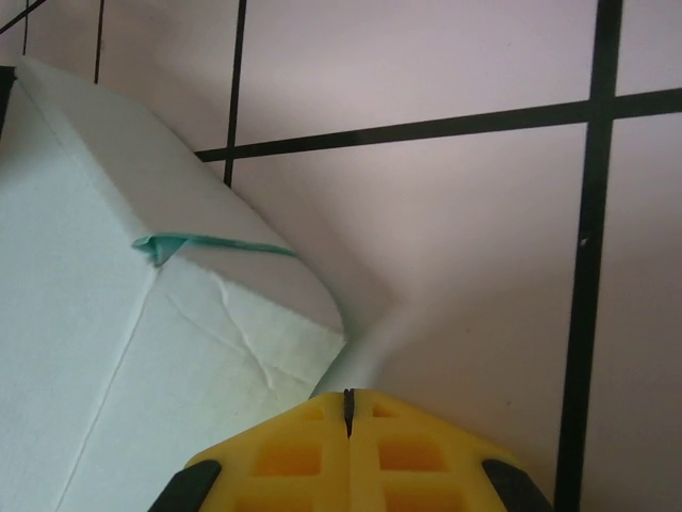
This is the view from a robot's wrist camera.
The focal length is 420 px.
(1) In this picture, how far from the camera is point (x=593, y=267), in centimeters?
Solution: 7.2 centimeters.
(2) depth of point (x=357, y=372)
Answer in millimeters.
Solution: 100 millimeters.
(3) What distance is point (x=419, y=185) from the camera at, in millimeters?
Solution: 93 millimeters.
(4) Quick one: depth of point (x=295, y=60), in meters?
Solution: 0.117 meters.
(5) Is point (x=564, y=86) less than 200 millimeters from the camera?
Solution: Yep.
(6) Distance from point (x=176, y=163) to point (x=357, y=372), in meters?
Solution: 0.077 meters.
